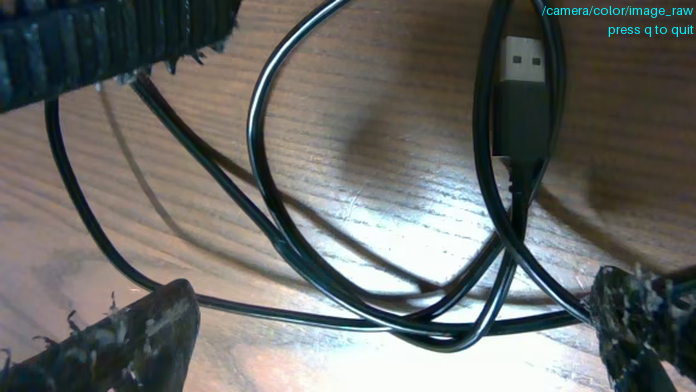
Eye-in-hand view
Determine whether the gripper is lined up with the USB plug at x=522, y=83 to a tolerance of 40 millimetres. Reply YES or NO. NO.
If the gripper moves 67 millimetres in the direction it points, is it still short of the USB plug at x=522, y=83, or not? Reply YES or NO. NO.
